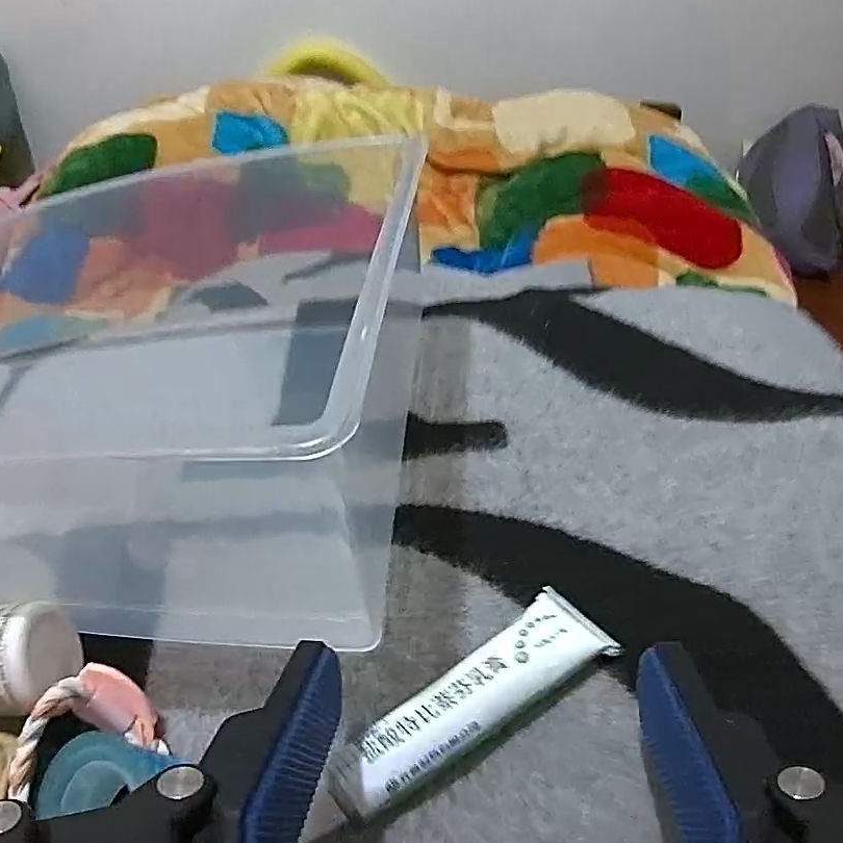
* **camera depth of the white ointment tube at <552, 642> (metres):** 0.14
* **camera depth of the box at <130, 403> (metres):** 0.22
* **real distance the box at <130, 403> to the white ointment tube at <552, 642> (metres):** 0.18
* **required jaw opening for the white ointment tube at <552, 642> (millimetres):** 16
